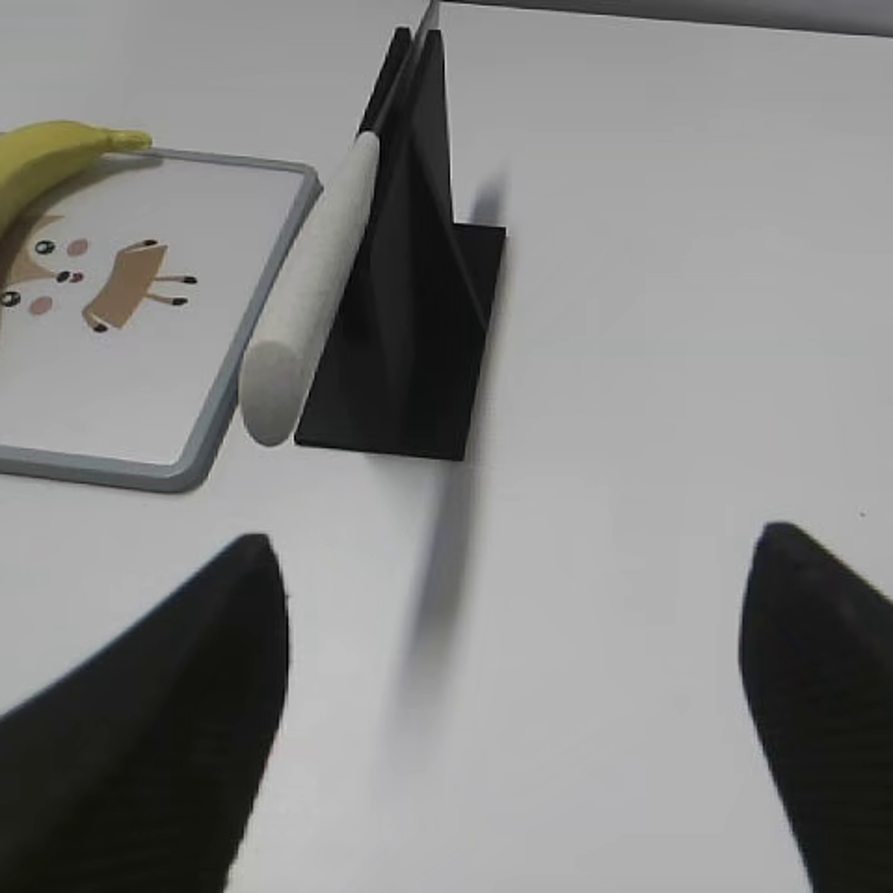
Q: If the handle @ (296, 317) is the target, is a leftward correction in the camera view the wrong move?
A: no
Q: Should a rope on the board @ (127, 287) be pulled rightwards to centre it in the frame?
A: yes
